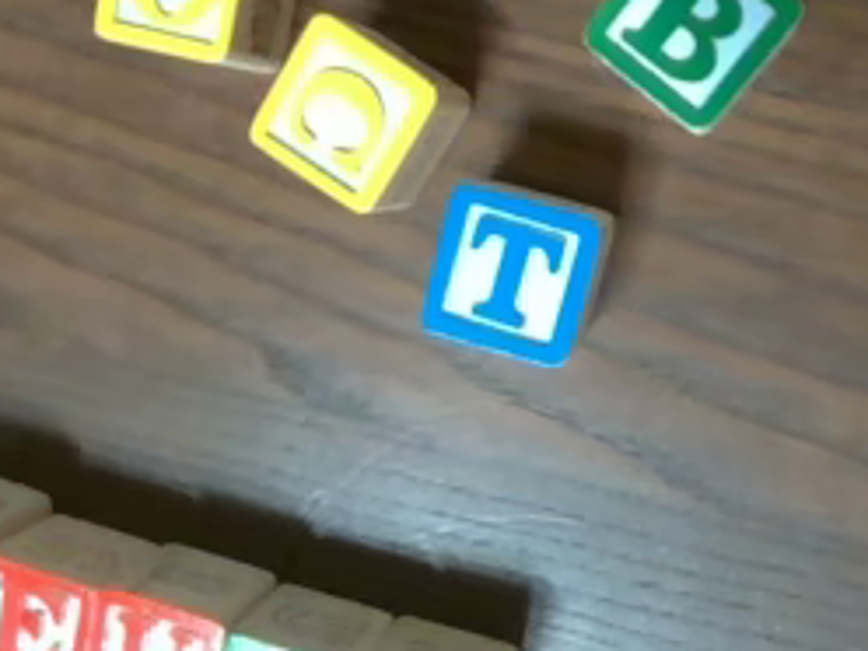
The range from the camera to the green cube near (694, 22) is 21 cm.
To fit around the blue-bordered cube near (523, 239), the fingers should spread 3 cm.
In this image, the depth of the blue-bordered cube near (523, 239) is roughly 22 cm.
